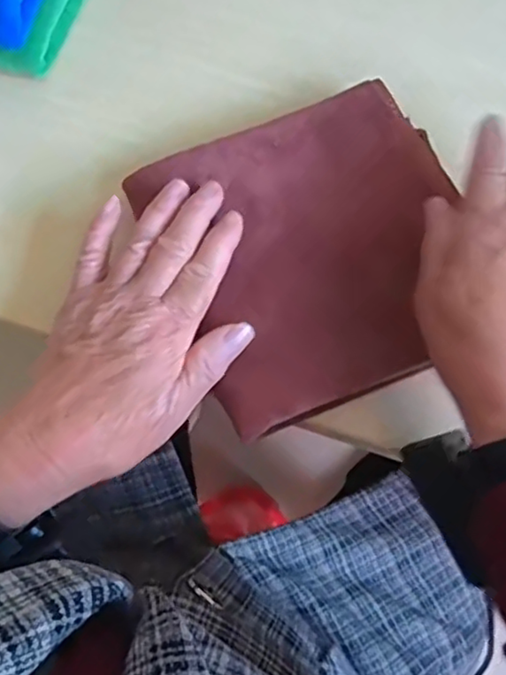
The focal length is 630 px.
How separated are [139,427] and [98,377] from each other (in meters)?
0.030

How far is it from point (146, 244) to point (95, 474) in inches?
4.58

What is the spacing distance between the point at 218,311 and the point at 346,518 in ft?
0.867

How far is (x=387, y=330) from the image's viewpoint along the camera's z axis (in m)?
0.330

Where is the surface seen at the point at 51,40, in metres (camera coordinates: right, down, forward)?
(-0.128, -0.190, 0.402)

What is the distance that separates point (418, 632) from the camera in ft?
1.560

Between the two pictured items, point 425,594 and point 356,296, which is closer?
point 356,296

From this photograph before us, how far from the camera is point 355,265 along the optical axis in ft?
1.103

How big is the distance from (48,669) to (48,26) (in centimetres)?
36.9

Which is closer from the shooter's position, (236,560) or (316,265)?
(316,265)

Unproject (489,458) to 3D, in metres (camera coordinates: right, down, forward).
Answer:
(0.097, 0.050, 0.262)

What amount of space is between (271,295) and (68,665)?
0.656 feet

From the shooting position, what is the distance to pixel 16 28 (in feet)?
1.235

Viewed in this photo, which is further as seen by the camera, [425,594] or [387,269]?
[425,594]

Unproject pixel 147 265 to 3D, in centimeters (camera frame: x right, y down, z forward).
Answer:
(-5.3, -3.6, 31.8)

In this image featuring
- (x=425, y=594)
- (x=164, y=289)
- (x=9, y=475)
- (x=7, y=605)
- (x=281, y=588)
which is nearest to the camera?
(x=7, y=605)

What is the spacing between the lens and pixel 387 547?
1.676 ft

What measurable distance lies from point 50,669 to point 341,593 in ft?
1.068

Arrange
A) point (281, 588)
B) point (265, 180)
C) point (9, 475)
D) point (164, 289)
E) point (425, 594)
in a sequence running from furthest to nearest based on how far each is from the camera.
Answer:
1. point (425, 594)
2. point (281, 588)
3. point (265, 180)
4. point (164, 289)
5. point (9, 475)

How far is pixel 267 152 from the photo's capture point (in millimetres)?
367

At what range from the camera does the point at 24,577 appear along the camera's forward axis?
19.6 cm

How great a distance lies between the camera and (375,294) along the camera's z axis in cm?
33.2

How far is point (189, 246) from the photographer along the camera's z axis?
32.4 centimetres
